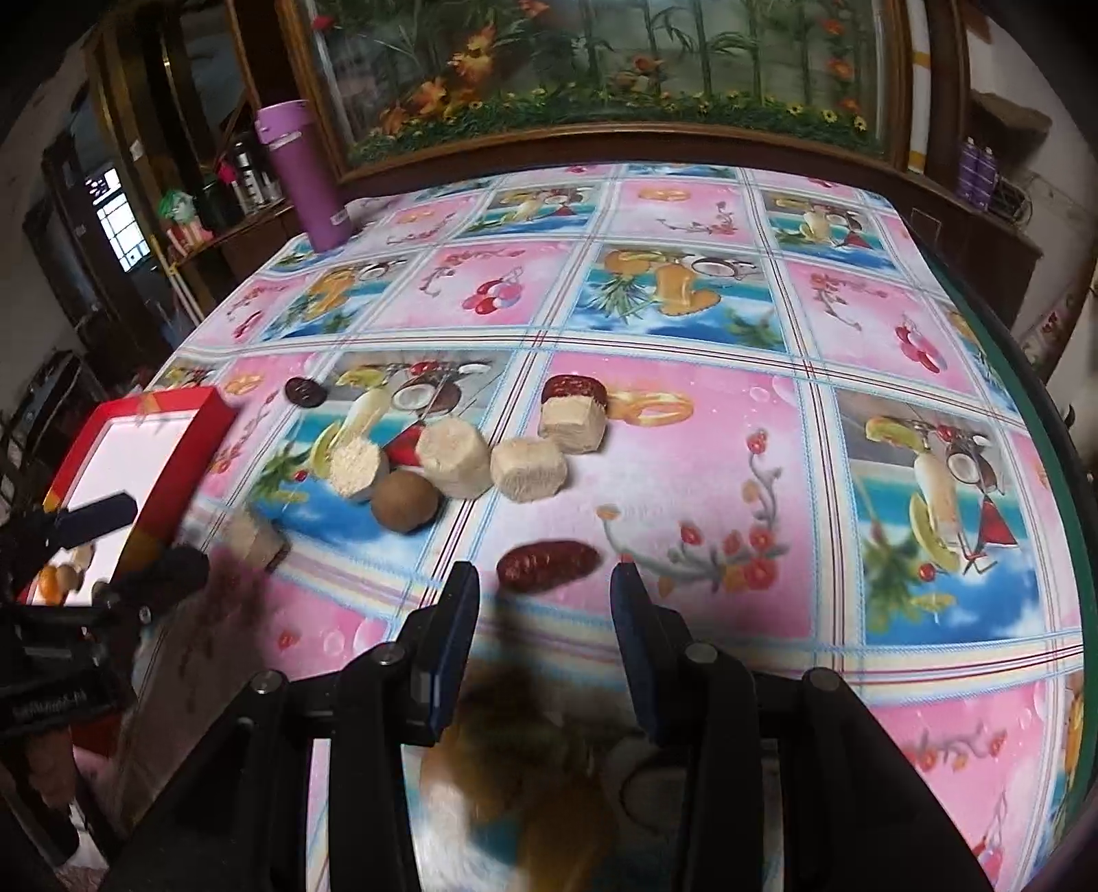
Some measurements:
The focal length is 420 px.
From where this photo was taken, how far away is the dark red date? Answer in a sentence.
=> The dark red date is at a depth of 13.1 centimetres.
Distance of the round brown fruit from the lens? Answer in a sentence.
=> The round brown fruit is at a depth of 14.9 centimetres.
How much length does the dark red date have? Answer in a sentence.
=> The overall length of the dark red date works out to 3.5 centimetres.
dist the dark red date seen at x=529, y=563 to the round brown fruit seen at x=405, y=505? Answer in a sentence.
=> The dark red date and the round brown fruit sit about 5.2 centimetres from each other.
